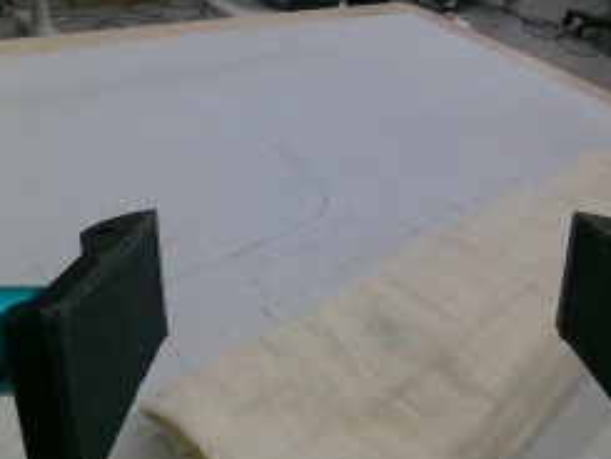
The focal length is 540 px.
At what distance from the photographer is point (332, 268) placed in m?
0.244

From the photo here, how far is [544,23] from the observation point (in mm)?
3236

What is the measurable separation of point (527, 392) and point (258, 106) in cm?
24.4

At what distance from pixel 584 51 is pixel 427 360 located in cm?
331.4

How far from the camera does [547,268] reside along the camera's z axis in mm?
228

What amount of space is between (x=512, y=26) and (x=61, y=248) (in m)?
3.353

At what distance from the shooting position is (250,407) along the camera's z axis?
155 millimetres

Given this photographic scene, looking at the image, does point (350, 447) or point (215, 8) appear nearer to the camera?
point (350, 447)

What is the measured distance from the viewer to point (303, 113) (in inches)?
14.06

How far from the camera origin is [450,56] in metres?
0.503

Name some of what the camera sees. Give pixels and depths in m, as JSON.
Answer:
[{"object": "cloth", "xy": [430, 355], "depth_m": 0.180}]

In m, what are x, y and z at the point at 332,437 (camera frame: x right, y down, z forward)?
(0.008, 0.058, 0.152)

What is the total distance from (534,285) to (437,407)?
79mm

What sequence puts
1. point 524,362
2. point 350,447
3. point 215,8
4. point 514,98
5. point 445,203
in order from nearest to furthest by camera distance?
point 350,447 < point 524,362 < point 445,203 < point 514,98 < point 215,8

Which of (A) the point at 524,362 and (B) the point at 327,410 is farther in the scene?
(A) the point at 524,362

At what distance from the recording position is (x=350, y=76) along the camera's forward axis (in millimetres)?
422

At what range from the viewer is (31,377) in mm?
66

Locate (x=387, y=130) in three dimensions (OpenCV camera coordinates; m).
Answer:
(0.055, -0.066, 0.359)
